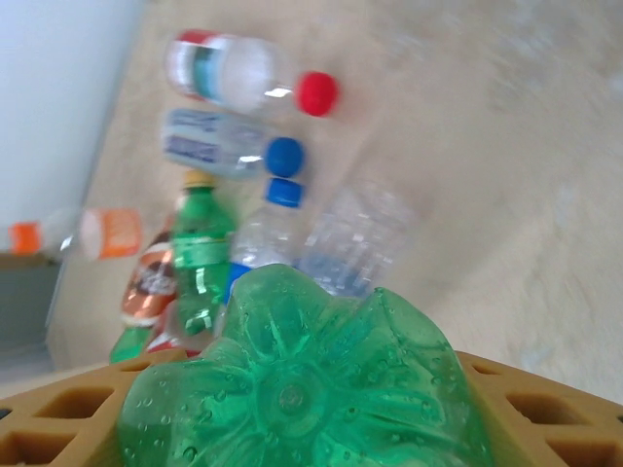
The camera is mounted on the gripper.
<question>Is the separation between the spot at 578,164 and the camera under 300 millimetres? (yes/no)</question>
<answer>Yes.</answer>
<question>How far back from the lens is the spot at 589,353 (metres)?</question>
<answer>Approx. 0.21 metres.</answer>
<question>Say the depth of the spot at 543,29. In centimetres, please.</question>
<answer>Approx. 21 centimetres.</answer>
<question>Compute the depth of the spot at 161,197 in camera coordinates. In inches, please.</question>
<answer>Approx. 19 inches.</answer>
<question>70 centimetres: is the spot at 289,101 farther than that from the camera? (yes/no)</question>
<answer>No.</answer>
